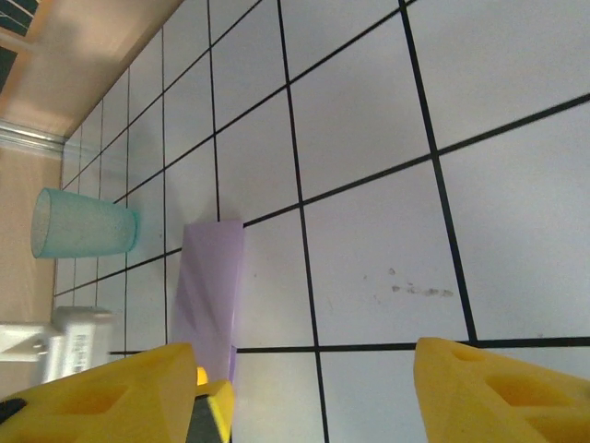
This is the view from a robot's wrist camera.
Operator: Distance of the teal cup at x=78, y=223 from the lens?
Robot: Around 0.383 meters
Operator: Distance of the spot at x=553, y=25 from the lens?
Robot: Around 0.167 meters
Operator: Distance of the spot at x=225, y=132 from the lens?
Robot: Around 0.339 meters
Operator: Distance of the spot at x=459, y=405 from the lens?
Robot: Around 0.068 meters
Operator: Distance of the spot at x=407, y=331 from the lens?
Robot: Around 0.198 meters
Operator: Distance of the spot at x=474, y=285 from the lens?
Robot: Around 0.178 meters
